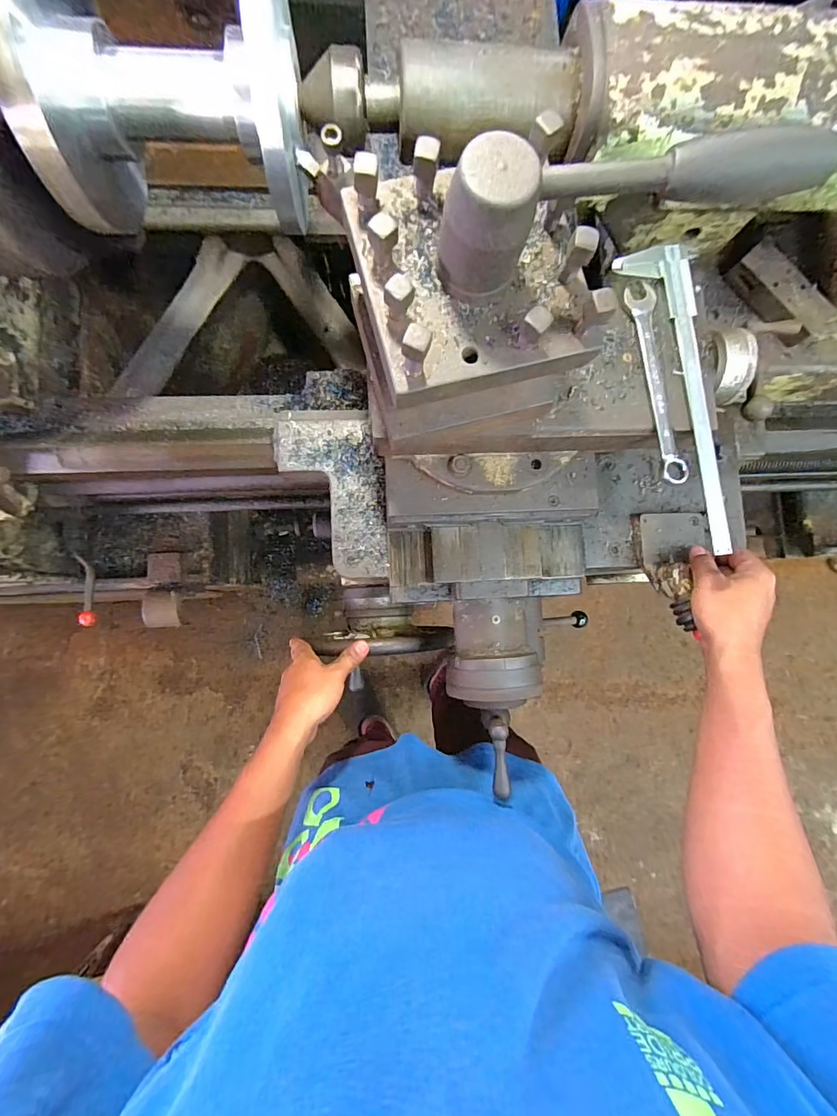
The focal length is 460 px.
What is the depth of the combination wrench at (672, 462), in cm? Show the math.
Opposite edges: (635, 280), (677, 486)
Actual size parallel to the image plane ~ 18.9 cm
Size in the image = sqrt((677 - 635)**2 + (486 - 280)**2) = 210 px
Distance = focal length * actual size / size in the image = 460 * 18.9 / 210 = 41.4 cm
